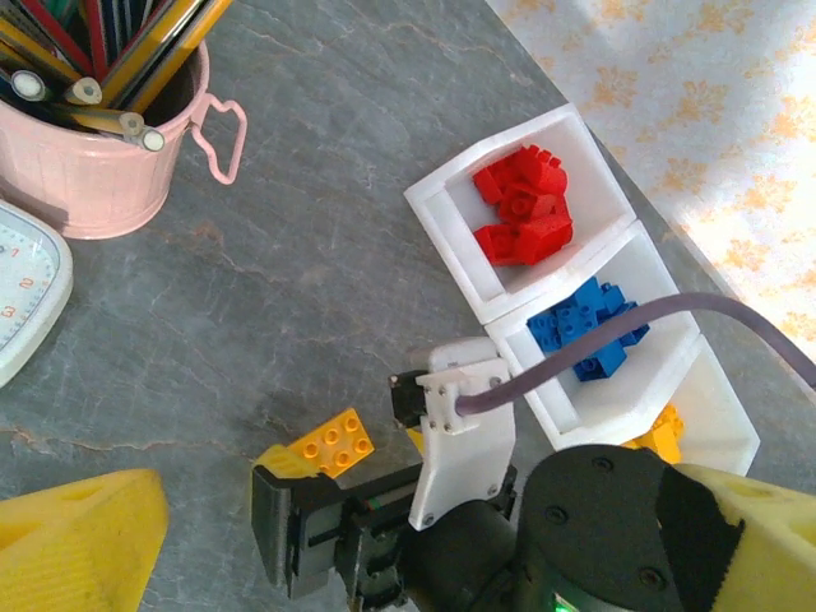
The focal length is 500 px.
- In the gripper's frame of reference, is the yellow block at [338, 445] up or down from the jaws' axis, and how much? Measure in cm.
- 15 centimeters down
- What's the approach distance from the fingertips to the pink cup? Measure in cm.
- around 16 centimeters
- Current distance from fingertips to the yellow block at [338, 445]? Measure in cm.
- around 24 centimeters
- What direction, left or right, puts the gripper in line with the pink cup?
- left
